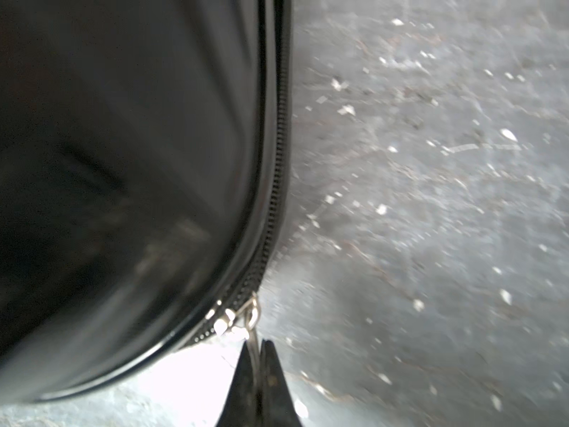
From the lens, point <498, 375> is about 0.15m away.
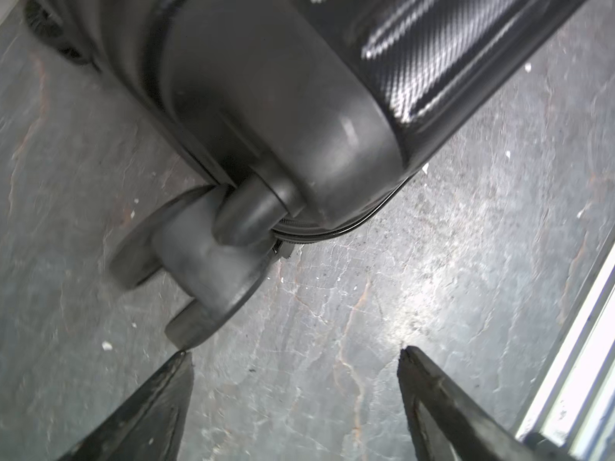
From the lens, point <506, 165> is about 0.29m away.
